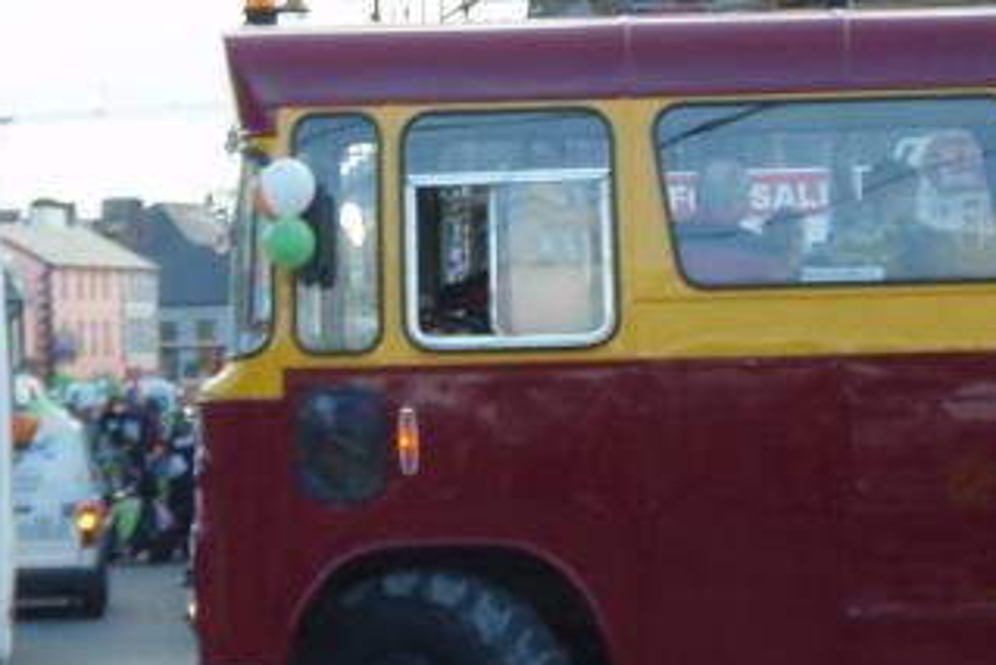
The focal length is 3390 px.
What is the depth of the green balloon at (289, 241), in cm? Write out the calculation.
Opposite edges: (291, 217), (291, 271)
Real span ~ 18.3 cm
Span in the image = 271 - 217 = 54 px
Depth = focal length * real span / span in the image = 3390 * 18.3 / 54 = 1148.8 cm
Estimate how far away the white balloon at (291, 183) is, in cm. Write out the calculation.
Opposite edges: (287, 156), (287, 218)
Real span ~ 20.7 cm
Span in the image = 218 - 156 = 62 px
Depth = focal length * real span / span in the image = 3390 * 20.7 / 62 = 1131.8 cm
